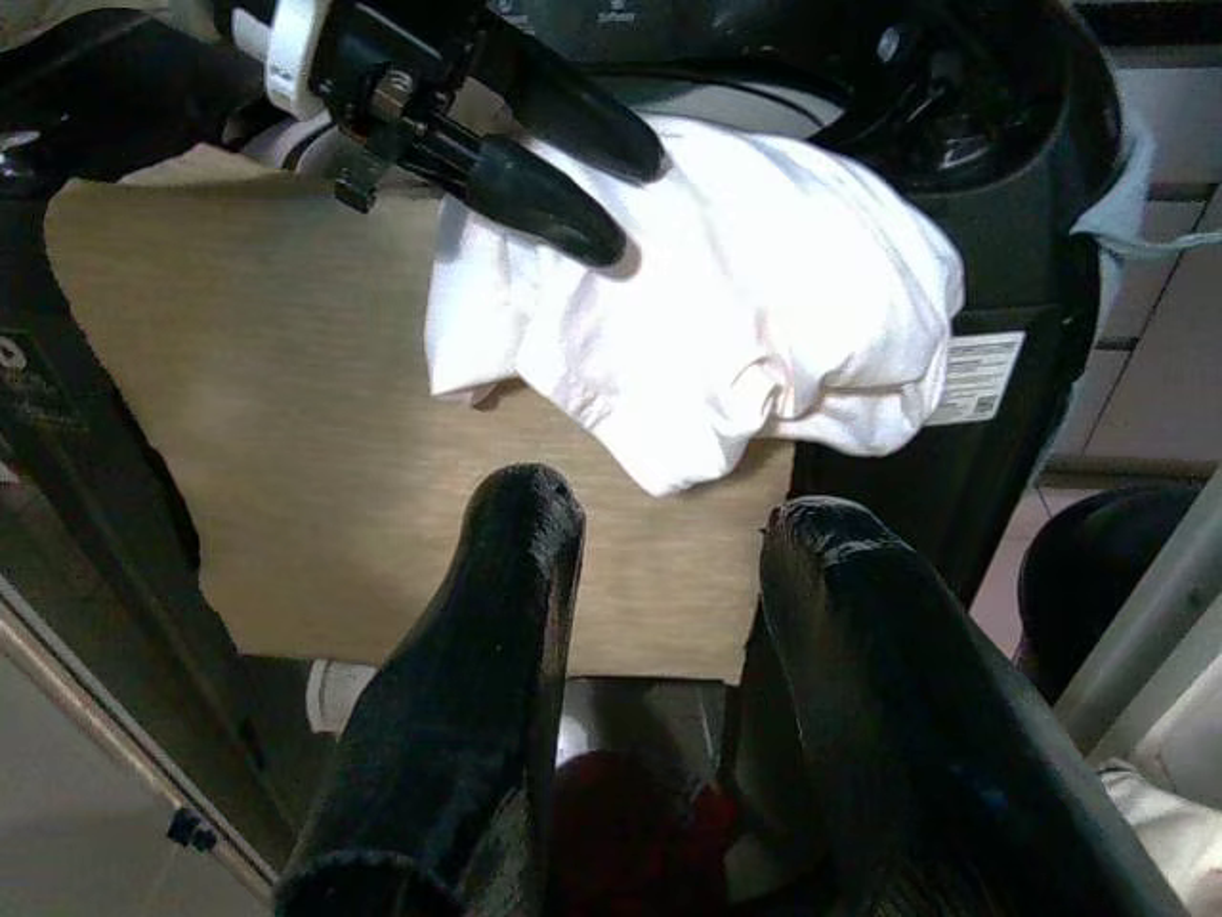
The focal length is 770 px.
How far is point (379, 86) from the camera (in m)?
0.213
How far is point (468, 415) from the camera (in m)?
0.339
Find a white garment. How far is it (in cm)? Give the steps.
Position in the image: (787, 297)
Edges: (436, 262), (943, 358)
Apparent size = sqrt((943 - 436)**2 + (358 - 262)**2) = 516 px
True size ~ 19.5 cm
Depth = focal length * true size / apparent size = 770 * 19.5 / 516 = 29.1 cm
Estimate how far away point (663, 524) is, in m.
0.366
